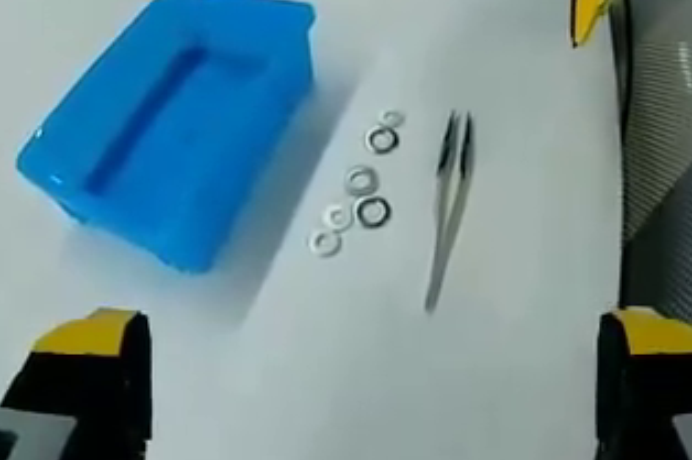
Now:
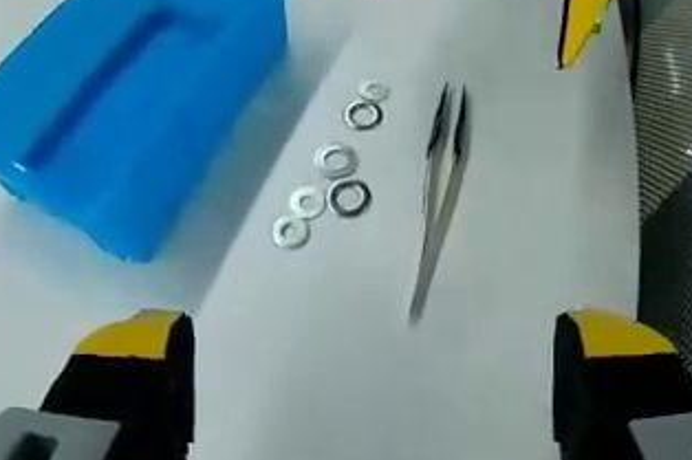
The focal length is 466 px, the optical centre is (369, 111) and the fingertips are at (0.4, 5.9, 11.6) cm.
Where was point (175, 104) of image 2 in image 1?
[226, 143]
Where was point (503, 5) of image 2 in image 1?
[503, 22]
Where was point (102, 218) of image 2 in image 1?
[165, 238]
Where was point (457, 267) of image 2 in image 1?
[468, 267]
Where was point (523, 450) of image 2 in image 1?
[525, 422]
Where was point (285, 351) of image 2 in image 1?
[323, 341]
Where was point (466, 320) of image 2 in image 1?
[472, 312]
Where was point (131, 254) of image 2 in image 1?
[190, 266]
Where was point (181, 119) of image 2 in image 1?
[231, 154]
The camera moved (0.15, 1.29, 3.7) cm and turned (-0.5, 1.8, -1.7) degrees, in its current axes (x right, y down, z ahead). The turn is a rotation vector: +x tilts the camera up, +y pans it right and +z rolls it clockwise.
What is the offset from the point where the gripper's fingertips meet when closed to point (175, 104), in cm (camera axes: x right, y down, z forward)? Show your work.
Same point in image 1: (226, 143)
Lens distortion: too large to triangulate
Depth ≈ 16.6 cm
Right of the camera ≈ -7.4 cm
Down from the camera ≈ -0.3 cm
Offset = (right, down, depth) − fingertips = (-7.4, -0.3, 16.6) − (0.4, 5.9, 11.6) = (-7.8, -6.2, 5.0) cm
Between the fingers? no
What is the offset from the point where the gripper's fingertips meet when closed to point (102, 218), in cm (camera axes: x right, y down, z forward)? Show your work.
Same point in image 1: (165, 238)
Lens distortion: too large to triangulate
Depth ≈ 13.5 cm
Right of the camera ≈ -9.0 cm
Down from the camera ≈ 3.6 cm
Offset = (right, down, depth) − fingertips = (-9.0, 3.6, 13.5) − (0.4, 5.9, 11.6) = (-9.4, -2.3, 1.9) cm
Between the fingers? no
